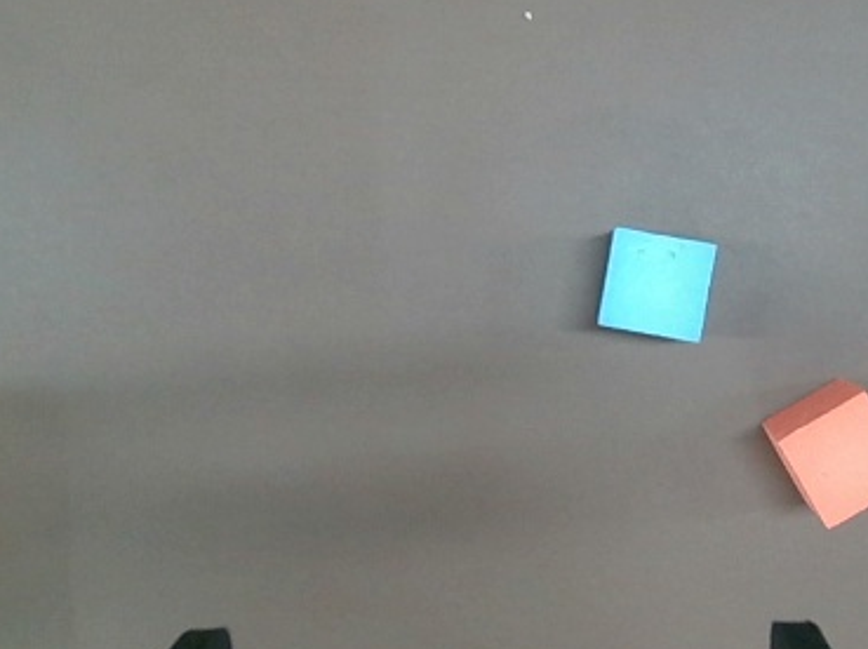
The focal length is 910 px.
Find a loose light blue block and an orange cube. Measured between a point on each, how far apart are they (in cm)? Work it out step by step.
Loose light blue block: pixel (657, 283), depth ≈ 53.7 cm
Orange cube: pixel (838, 450), depth ≈ 53.9 cm
Difference across the image ≈ 14.6 cm
Depth difference = 53.9 − 53.7 = 0.2 cm
Total distance = √(difference across the image² + depth difference²) = √(14.6² + 0.2²) = 14.6 cm
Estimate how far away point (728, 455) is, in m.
0.60
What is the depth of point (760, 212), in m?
0.59
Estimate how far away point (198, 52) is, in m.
0.59
